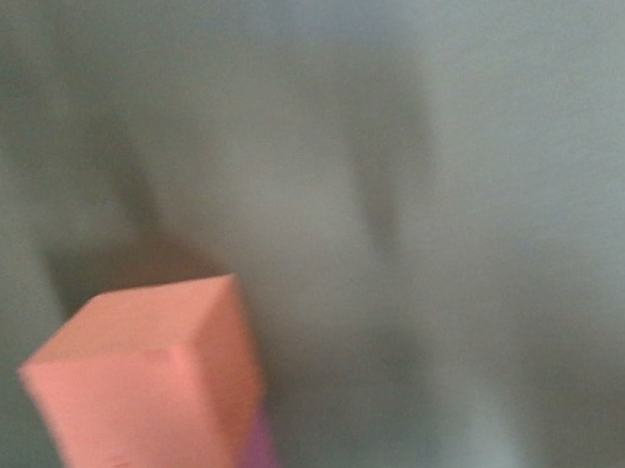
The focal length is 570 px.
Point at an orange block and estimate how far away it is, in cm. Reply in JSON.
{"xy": [146, 385], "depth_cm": 19.6}
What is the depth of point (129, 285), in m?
0.24
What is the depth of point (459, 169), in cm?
22.2
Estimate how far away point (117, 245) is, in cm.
23.7
